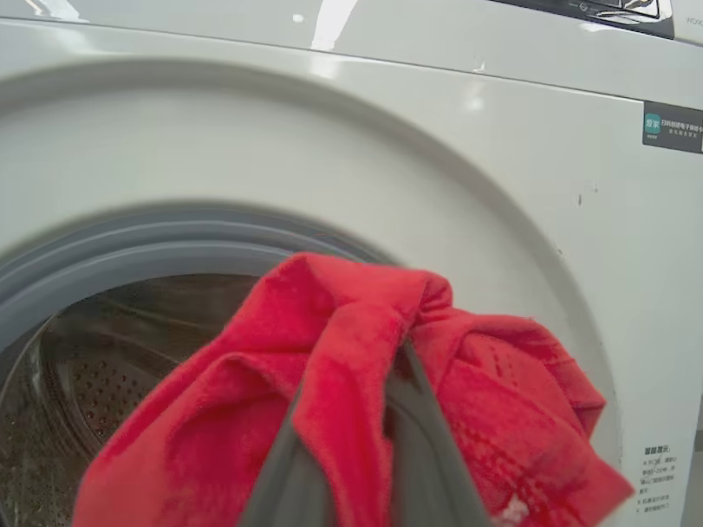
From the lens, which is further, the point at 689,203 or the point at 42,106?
the point at 689,203

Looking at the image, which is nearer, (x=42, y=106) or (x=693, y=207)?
(x=42, y=106)

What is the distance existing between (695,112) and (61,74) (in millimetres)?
310

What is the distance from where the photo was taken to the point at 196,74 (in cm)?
18.3

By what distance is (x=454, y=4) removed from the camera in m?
0.196

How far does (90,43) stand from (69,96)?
0.023 meters

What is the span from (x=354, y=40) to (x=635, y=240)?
0.180 m

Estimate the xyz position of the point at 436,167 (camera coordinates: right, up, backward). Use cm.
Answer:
(4.2, 4.7, -21.1)

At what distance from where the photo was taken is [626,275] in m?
0.228

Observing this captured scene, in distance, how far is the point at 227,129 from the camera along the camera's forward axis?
192 mm

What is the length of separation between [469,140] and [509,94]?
30mm

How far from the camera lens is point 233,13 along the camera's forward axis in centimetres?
18.0

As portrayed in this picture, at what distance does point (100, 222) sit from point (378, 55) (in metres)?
0.141

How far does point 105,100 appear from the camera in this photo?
0.180m

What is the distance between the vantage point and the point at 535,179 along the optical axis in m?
0.212

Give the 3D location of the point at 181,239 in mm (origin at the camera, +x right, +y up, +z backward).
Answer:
(-76, 10, -193)

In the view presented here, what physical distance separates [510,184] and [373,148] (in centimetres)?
7.0

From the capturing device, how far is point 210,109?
189 mm

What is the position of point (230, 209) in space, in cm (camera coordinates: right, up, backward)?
(-5.4, 2.4, -19.5)

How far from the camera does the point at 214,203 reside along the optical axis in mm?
193

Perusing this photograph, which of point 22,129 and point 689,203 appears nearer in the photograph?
point 22,129
